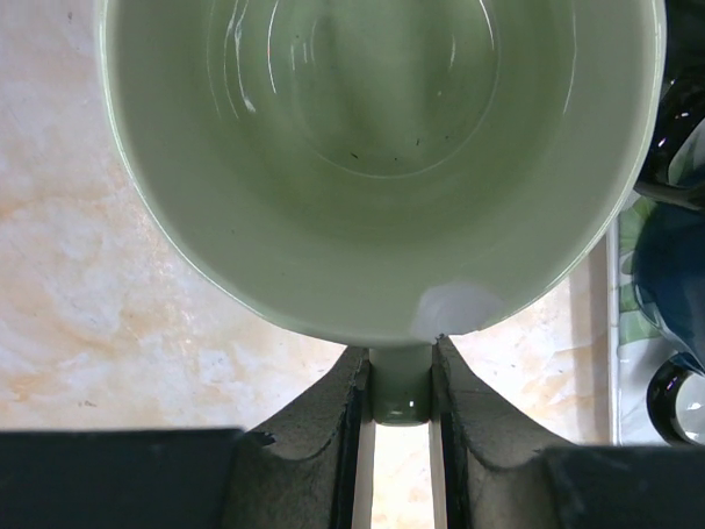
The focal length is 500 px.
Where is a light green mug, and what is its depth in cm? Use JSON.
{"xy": [382, 150], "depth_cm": 15.4}
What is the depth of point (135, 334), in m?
0.193
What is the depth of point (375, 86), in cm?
14.9
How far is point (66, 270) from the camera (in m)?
0.179
